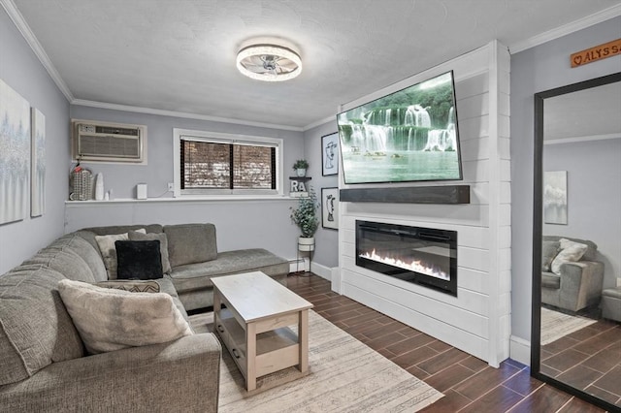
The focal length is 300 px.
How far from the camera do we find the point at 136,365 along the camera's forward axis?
1231mm

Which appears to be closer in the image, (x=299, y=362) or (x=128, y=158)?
(x=299, y=362)

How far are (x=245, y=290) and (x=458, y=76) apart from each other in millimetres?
2636

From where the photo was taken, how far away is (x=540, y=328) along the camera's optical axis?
7.38 ft

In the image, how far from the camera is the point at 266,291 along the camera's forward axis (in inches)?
101

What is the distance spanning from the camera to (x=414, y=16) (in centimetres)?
201

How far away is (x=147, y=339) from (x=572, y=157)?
2.81m

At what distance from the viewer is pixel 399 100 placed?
290 centimetres

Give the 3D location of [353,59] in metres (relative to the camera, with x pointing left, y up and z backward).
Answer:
(-0.38, 1.30, -2.64)

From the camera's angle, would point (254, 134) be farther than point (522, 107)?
Yes

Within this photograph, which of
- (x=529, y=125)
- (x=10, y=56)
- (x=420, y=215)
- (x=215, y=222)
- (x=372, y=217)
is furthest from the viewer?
(x=215, y=222)

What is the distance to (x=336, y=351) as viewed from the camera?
101 inches

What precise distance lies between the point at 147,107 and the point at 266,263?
2585mm

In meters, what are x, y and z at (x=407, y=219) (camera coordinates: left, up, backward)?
(-1.01, -0.14, -3.14)

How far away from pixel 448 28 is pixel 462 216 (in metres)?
1.48

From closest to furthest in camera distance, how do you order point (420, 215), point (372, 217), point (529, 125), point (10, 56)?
point (10, 56), point (529, 125), point (420, 215), point (372, 217)

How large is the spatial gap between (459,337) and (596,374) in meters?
0.86

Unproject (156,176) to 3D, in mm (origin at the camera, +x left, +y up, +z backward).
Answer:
(2110, 406, -4105)

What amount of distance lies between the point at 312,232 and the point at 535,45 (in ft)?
11.9

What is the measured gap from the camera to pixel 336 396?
1996 mm

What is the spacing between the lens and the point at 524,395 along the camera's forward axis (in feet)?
6.61

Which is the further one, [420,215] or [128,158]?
[128,158]

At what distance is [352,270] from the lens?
385 centimetres
